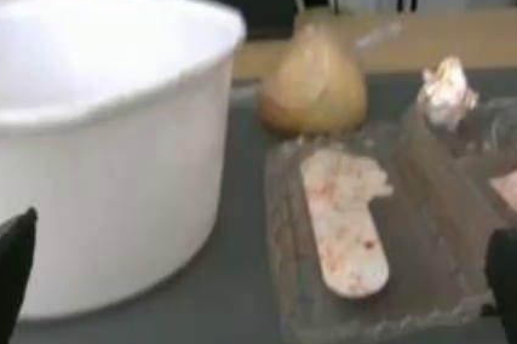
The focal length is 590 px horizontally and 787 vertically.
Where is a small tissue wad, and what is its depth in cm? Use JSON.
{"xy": [446, 92], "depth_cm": 47.2}
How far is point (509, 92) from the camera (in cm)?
54.3
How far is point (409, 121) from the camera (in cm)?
42.6
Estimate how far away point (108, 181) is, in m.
0.27
